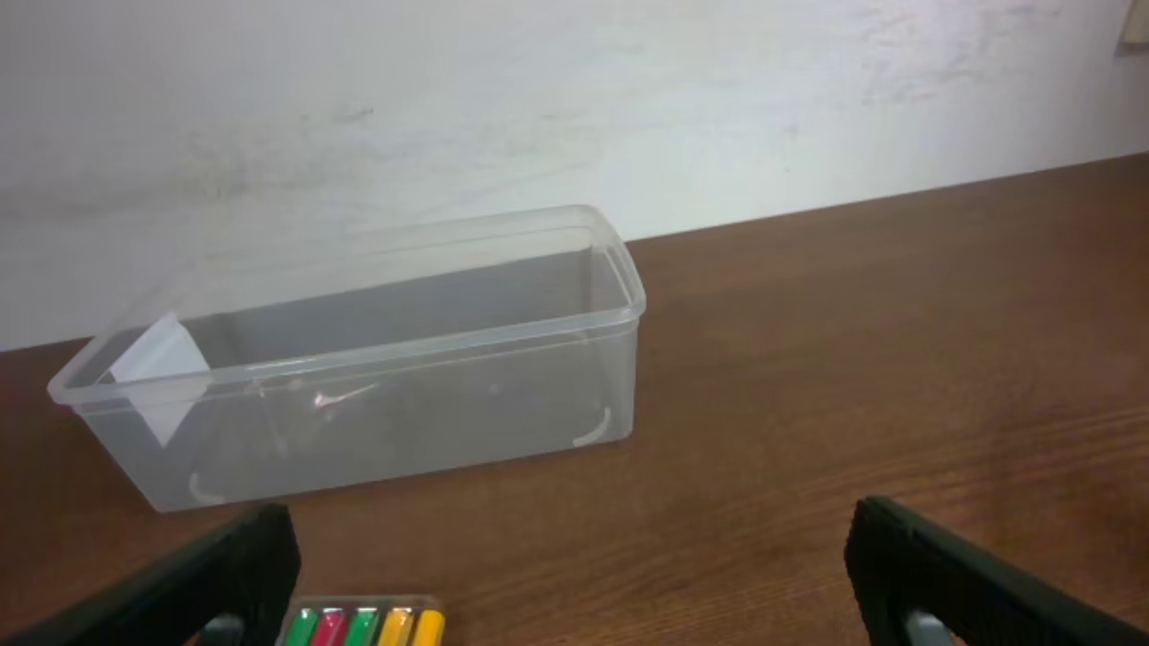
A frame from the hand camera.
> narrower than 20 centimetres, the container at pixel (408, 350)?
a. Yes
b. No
b. No
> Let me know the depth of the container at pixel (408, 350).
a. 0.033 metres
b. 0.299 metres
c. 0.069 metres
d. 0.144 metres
b. 0.299 metres
